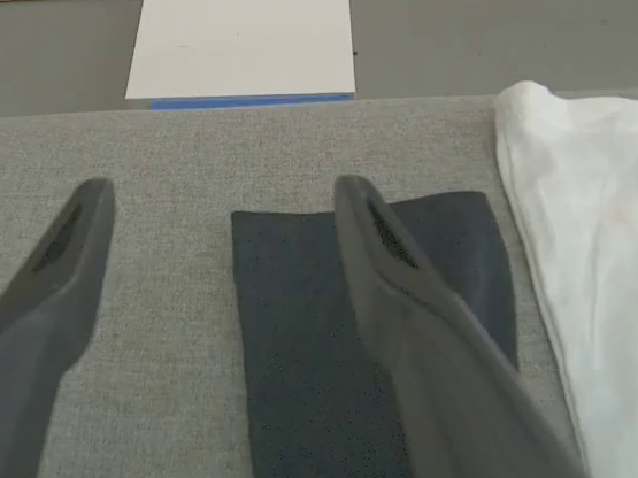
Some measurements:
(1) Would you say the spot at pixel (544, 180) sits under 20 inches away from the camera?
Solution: yes
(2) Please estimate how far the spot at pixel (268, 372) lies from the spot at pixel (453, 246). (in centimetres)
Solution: around 8.2 centimetres
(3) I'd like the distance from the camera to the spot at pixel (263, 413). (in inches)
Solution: around 7.9 inches
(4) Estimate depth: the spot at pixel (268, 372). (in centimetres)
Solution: around 20.8 centimetres
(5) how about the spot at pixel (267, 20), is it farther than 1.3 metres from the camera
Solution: no
